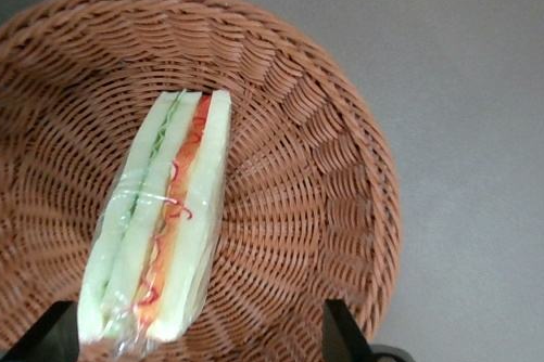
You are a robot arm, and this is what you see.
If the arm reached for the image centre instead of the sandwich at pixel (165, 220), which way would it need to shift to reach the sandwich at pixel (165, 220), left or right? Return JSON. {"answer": "left"}
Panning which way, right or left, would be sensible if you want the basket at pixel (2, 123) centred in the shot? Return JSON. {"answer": "left"}
